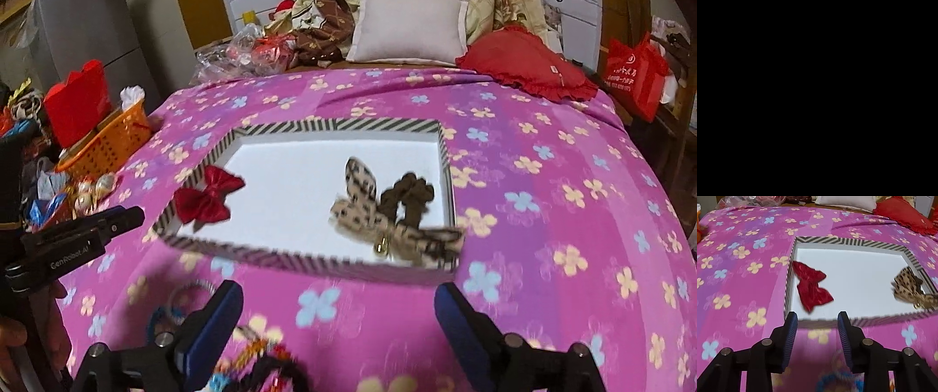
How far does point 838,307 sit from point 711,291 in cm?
27.0

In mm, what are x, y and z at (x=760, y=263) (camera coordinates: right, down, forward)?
(-137, -69, 306)

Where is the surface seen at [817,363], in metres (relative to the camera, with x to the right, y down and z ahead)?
(-0.001, 0.099, 0.183)

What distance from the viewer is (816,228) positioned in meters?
0.41

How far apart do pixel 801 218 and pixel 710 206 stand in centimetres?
126.6

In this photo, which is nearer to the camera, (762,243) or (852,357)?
(852,357)

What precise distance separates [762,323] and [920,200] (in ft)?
4.80

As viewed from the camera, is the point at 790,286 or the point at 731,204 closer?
the point at 790,286

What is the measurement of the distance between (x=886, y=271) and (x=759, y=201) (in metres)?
0.82

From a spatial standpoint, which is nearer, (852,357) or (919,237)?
(852,357)

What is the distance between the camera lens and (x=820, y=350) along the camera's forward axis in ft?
0.64

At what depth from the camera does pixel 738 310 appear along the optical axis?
0.739 ft

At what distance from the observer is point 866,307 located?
247 millimetres

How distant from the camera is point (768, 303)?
242 millimetres

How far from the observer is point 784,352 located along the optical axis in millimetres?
76

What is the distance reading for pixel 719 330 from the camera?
19.4cm

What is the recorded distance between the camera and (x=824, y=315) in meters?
0.23

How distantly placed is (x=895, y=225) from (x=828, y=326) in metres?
0.64

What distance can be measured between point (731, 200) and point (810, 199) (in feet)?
1.65

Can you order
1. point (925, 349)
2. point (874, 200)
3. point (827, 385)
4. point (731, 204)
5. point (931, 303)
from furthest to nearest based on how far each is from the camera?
1. point (874, 200)
2. point (731, 204)
3. point (931, 303)
4. point (925, 349)
5. point (827, 385)

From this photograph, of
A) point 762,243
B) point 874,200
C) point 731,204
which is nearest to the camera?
point 762,243

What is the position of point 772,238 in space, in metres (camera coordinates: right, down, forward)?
(-0.129, -0.154, 0.358)

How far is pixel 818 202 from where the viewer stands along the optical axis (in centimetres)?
74.5
